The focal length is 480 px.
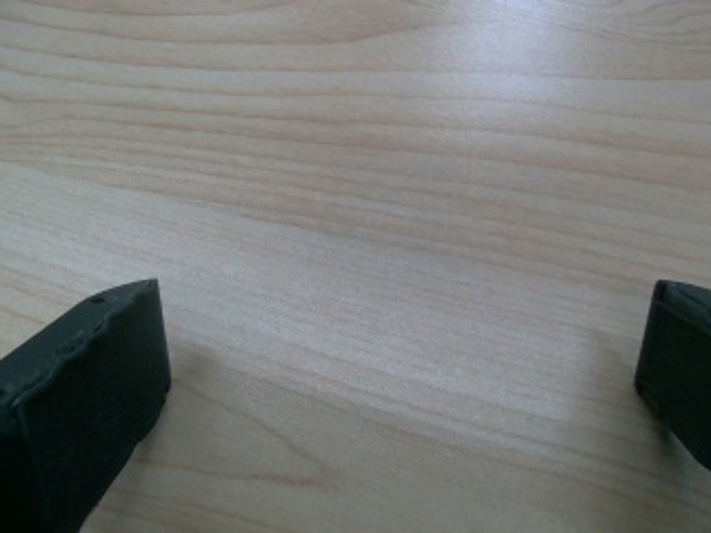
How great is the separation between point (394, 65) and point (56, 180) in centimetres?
9.5

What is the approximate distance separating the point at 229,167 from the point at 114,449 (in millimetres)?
73

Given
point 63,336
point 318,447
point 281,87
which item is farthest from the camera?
point 281,87

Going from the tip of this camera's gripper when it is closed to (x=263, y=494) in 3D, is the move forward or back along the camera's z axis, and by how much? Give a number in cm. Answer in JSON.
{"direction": "back", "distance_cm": 2.3}

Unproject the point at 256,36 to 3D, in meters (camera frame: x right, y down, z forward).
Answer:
(-0.029, -0.069, 0.144)

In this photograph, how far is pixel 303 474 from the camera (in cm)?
9.0

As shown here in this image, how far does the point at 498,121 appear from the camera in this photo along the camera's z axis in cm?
12.8

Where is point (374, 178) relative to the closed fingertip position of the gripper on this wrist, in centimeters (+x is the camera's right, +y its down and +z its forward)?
(-0.5, -2.8, 0.8)

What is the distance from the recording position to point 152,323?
79mm

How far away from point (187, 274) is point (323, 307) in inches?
1.25

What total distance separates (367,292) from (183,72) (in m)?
0.085

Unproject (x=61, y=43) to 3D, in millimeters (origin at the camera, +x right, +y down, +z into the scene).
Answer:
(-87, -66, 143)

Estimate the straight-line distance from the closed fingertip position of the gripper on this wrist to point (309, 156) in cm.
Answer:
4.2

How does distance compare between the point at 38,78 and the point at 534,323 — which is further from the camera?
the point at 38,78

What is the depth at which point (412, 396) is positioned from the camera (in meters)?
0.097

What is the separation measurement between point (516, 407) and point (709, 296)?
39mm

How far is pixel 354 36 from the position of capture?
0.143m

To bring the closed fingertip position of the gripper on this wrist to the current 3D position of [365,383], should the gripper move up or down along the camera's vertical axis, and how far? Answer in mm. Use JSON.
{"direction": "down", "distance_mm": 17}

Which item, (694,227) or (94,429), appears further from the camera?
(694,227)

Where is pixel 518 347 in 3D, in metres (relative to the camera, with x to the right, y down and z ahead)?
(0.034, 0.017, 0.101)

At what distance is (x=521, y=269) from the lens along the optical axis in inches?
4.30

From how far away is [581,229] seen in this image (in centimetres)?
11.4

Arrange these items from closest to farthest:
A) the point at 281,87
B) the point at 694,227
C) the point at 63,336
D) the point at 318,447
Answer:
the point at 63,336
the point at 318,447
the point at 694,227
the point at 281,87

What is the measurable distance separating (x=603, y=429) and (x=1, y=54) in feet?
0.607

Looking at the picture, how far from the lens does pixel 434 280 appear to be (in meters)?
0.108

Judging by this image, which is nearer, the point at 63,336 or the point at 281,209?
the point at 63,336

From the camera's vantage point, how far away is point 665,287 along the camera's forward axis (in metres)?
0.078
